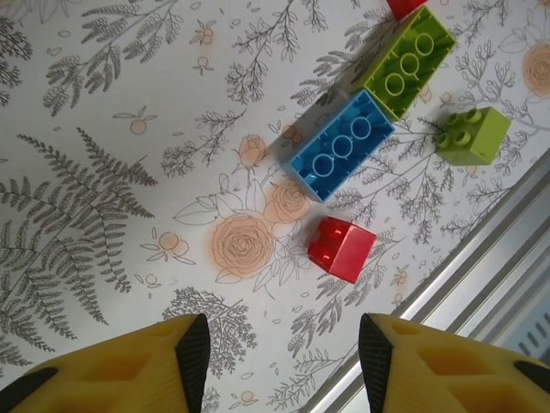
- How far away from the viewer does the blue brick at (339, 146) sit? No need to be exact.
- 20 centimeters
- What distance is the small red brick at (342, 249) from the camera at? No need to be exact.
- 19 centimeters
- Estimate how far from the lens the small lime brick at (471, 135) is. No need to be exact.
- 21 centimeters
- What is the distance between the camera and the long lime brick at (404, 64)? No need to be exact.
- 21 centimeters
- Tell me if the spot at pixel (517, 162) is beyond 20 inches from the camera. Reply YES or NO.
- NO
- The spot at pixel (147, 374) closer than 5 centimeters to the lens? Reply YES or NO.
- NO
